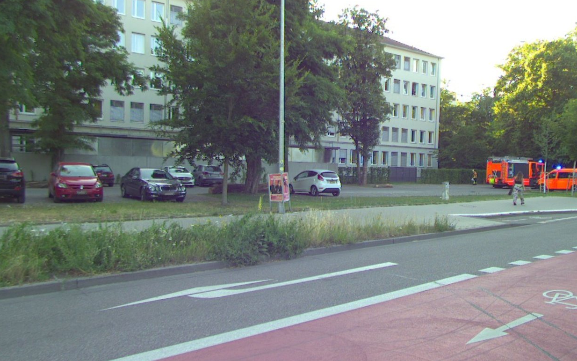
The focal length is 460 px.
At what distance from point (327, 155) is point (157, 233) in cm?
4198

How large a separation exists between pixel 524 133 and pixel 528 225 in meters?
52.2

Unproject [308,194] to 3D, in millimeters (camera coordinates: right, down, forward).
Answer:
(1116, 711, 25602)

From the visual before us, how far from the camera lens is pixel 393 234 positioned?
35.4ft

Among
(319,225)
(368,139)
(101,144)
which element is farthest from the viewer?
(368,139)

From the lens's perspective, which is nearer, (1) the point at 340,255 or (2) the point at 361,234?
(1) the point at 340,255

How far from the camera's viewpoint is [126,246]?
7344mm

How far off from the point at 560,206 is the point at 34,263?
20.9 metres

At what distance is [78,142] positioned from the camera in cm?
3245

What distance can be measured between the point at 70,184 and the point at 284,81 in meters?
9.19

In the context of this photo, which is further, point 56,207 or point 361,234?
point 56,207

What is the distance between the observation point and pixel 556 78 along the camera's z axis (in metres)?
54.4

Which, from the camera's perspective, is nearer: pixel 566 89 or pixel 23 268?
pixel 23 268

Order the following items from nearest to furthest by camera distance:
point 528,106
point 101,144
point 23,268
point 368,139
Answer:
point 23,268, point 101,144, point 368,139, point 528,106

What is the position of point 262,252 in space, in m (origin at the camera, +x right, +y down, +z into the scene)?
(-0.46, 1.24, 8.40)

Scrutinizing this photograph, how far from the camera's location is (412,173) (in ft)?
172

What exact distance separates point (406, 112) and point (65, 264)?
61.8 metres

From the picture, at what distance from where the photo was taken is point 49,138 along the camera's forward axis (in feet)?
98.8

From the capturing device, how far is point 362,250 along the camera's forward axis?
937 cm

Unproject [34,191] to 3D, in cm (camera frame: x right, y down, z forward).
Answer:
(-1246, 53, 2350)

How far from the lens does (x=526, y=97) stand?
64.9 m

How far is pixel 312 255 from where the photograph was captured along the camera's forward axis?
8852mm

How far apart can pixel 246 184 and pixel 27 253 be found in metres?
19.0
